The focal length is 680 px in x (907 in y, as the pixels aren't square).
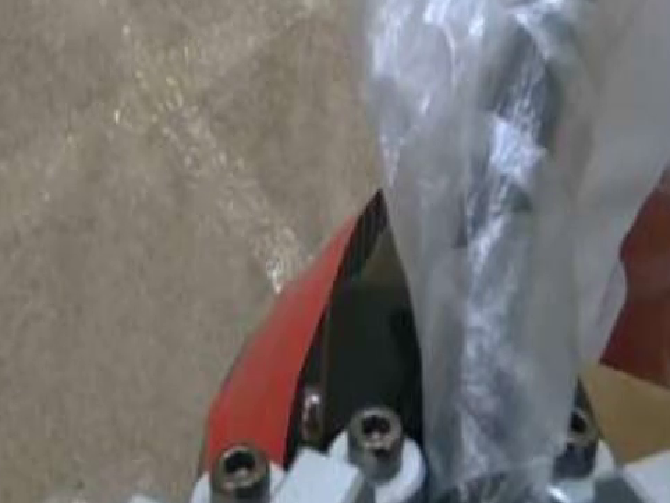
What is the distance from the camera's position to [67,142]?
536 millimetres

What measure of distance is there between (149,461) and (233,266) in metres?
0.13

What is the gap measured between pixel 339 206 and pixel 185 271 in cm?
14.1

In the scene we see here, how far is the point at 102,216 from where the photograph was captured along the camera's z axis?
0.52 meters

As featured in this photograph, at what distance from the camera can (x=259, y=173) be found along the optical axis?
1.885 feet

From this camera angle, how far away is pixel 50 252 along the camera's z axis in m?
0.50

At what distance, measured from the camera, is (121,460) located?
0.46 metres

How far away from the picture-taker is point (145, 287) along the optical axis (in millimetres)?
509

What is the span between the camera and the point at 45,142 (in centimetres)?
53.2

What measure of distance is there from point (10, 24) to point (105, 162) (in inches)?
4.83

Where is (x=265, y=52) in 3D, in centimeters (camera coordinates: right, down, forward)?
(-6.2, -13.7, 62.7)

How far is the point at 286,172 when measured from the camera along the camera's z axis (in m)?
0.58

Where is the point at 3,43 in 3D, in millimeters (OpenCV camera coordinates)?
(-263, -124, 555)

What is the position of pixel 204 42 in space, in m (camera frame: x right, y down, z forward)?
(-0.114, -0.139, 0.610)

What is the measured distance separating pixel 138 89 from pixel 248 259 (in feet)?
0.47

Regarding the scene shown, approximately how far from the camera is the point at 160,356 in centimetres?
49.2
